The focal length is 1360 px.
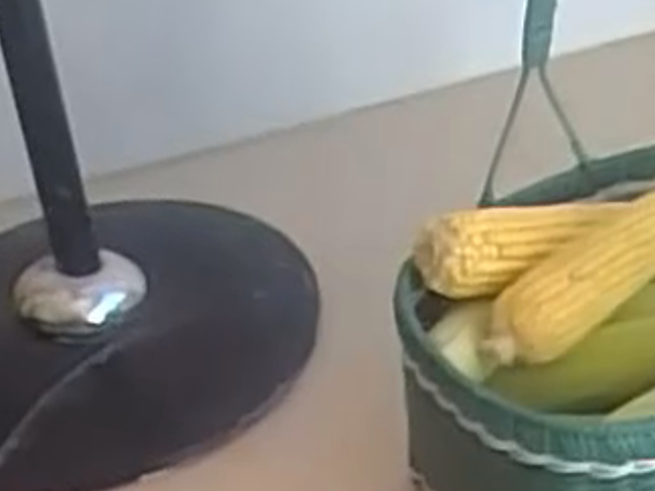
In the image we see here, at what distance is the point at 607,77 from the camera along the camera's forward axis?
1602 millimetres

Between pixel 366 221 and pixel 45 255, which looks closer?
pixel 45 255

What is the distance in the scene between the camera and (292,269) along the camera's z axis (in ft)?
4.057

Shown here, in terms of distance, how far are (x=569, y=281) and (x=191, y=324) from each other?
439mm

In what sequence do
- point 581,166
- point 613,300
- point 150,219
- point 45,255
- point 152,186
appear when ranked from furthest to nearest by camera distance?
point 152,186 > point 150,219 > point 45,255 > point 581,166 > point 613,300

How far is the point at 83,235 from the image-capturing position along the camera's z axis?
118.1 cm

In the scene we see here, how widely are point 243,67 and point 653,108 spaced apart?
0.496m

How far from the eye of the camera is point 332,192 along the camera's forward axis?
1.564 m

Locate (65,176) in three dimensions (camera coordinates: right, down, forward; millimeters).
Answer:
(-216, -57, 1141)

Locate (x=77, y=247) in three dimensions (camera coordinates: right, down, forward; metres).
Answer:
(-0.212, 0.001, 1.181)

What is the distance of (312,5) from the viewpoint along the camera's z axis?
1.454 meters

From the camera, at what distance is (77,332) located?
1.167 meters

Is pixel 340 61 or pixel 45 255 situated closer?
pixel 45 255

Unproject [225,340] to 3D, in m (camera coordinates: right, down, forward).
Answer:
(-0.089, 0.083, 1.207)

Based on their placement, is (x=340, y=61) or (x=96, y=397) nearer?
(x=96, y=397)

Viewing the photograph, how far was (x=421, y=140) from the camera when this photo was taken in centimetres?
152.4

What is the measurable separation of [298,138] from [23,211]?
1.110ft

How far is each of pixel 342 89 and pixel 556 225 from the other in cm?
63.8

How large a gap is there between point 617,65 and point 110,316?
713 millimetres

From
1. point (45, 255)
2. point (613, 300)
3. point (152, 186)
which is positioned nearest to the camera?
point (613, 300)

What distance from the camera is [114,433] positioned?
47.74 inches

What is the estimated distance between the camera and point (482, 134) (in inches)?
58.73

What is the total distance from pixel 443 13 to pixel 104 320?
50.1 centimetres
